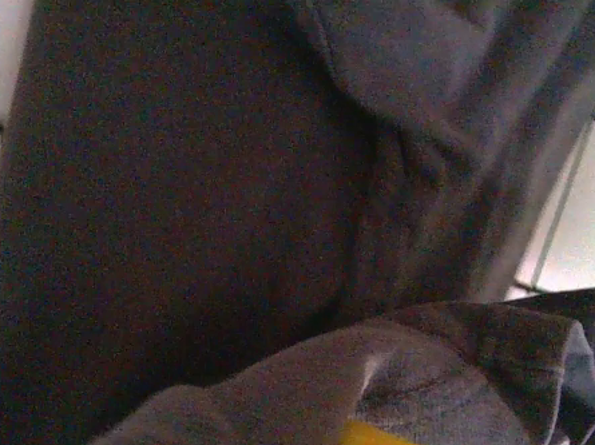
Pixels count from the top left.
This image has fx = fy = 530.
(1) How far away does the point at <473, 124> sit from the point where this was shot (cm)? Round it.
Solution: 18 centimetres
(2) How far away does the point at <211, 193> sit from the point where this was shot (cm)? Round it.
Solution: 15 centimetres
(3) How far away does the point at <217, 24> sit from the point where this was shot (cm)? Round it.
Solution: 14 centimetres
(4) How far away does the point at <130, 199> sit from the point where this was shot (cm)? Round it.
Solution: 14 centimetres
(5) How far away does the point at <586, 50> sit from the point where this was shot (cm)? Round it.
Solution: 22 centimetres
(6) How far away does the point at <121, 107> sit from the point where this was shot (cm)? Round it.
Solution: 13 centimetres
(7) Let me check the distance from the point at <473, 124> to the point at <211, 193>. Use cm. Round it.
Solution: 9 centimetres
